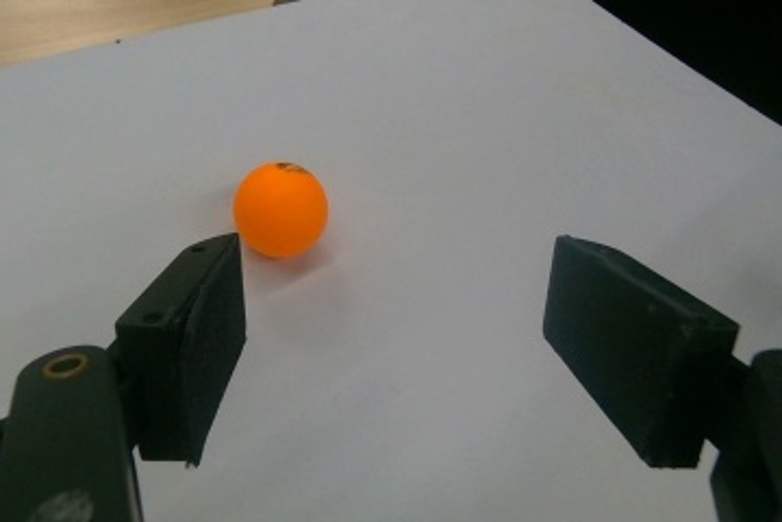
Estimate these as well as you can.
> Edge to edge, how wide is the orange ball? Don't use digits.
Four centimetres.
